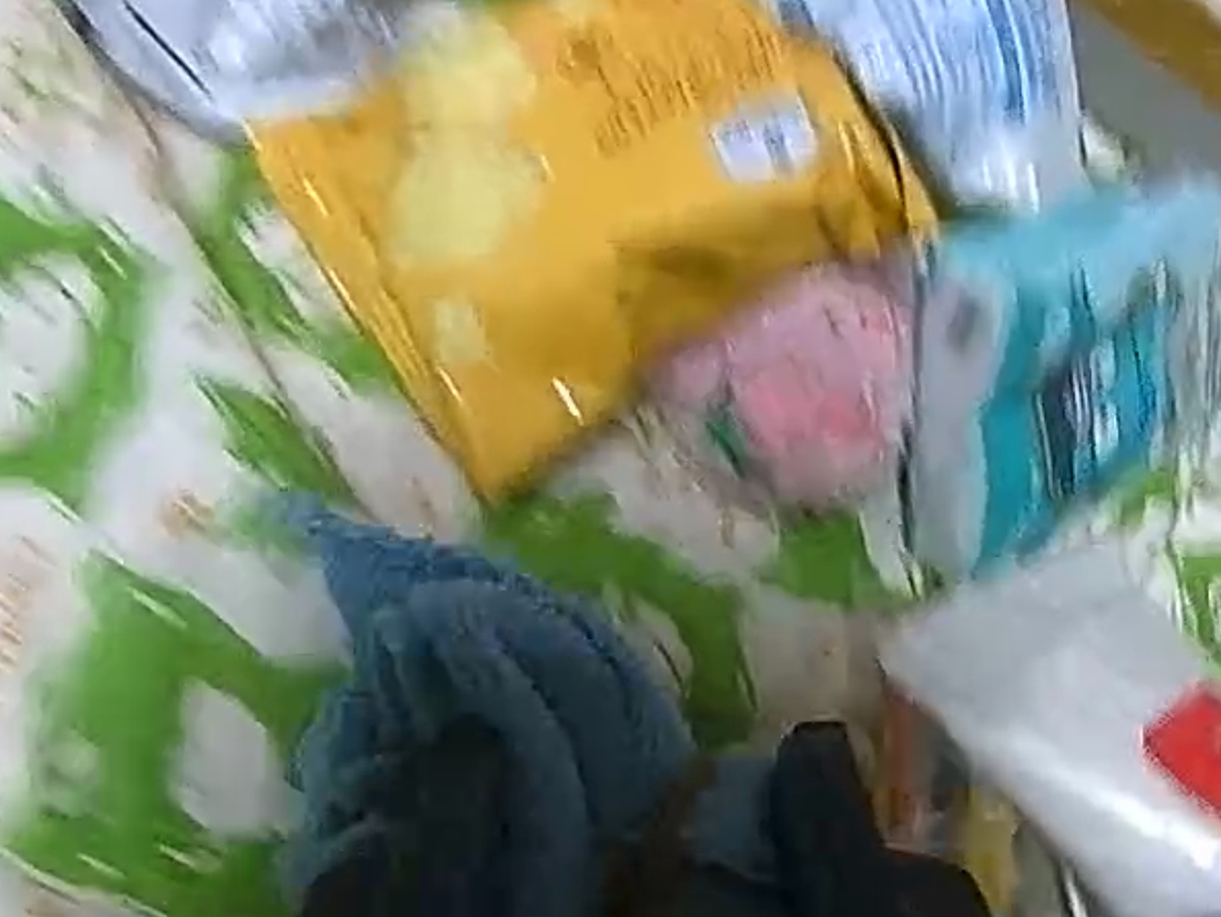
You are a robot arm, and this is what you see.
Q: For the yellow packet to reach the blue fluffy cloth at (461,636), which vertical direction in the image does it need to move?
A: Down
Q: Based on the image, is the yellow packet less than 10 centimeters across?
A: Yes
